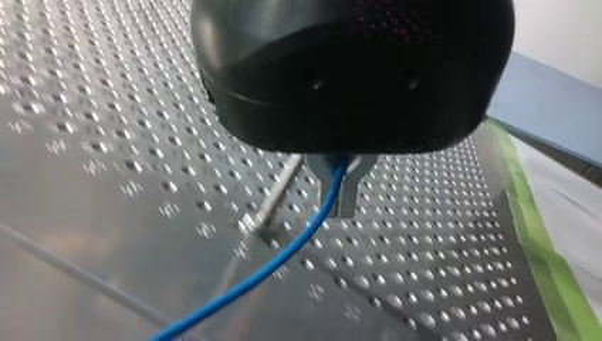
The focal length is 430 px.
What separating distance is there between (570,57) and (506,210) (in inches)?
42.68

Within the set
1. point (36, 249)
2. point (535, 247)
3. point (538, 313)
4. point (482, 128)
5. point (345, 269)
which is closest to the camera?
point (36, 249)

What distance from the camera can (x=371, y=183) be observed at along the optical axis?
1.073 ft

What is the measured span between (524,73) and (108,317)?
1177 millimetres

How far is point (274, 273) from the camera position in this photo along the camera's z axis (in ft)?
0.66

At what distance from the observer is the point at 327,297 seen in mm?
203

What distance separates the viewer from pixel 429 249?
0.29 m

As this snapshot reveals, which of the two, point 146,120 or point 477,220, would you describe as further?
point 477,220

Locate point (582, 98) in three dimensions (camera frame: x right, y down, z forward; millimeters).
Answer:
(702, -216, 1096)

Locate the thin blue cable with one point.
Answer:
(284,252)

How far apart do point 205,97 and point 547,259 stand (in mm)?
309

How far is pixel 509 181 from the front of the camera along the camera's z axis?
1.642 feet

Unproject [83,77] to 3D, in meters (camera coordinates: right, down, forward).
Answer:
(-0.135, -0.064, 0.262)

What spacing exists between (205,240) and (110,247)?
0.04 metres

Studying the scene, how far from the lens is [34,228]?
161 mm

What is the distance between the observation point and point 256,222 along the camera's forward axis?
0.22 metres

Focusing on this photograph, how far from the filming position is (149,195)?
0.670 ft

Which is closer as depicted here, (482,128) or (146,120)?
(146,120)
